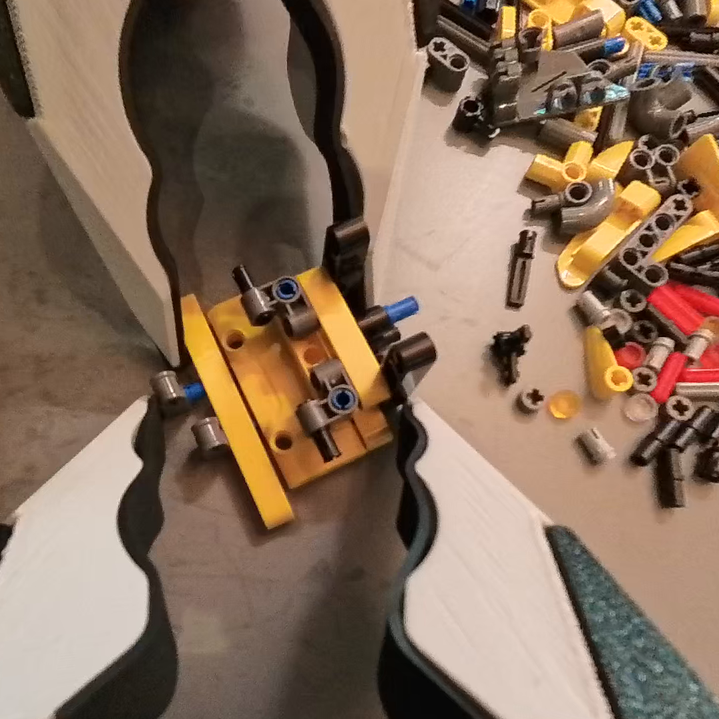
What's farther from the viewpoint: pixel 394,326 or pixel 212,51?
pixel 212,51
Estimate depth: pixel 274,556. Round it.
14 centimeters
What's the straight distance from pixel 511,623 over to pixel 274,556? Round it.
8 centimeters
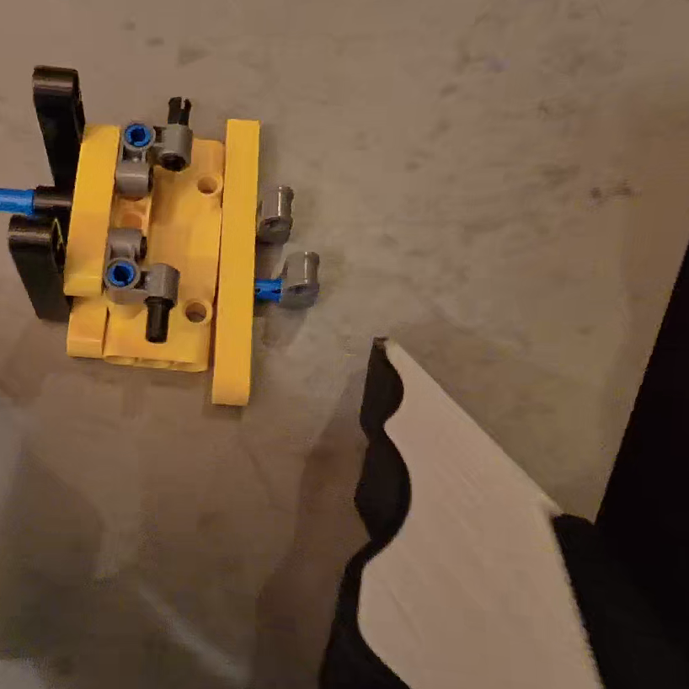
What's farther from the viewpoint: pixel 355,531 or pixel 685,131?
pixel 685,131
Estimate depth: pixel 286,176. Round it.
18 centimeters
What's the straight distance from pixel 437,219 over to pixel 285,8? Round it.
7 centimeters
